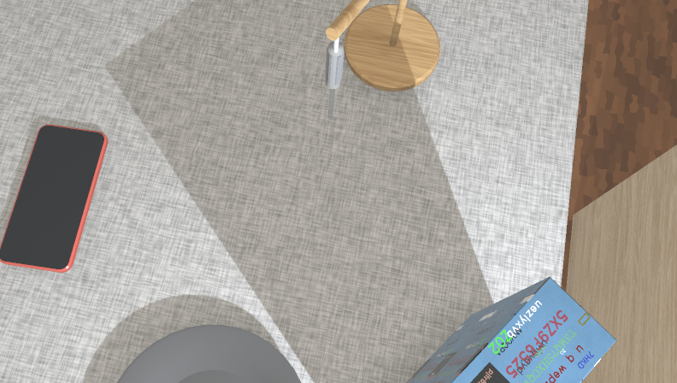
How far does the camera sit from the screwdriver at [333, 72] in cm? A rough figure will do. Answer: 47 cm
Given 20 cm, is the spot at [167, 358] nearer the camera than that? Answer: no
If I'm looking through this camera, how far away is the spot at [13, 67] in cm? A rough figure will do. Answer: 66 cm
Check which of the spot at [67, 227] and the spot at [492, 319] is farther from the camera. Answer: the spot at [67, 227]
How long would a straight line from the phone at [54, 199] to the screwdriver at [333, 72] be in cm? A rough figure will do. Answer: 33 cm
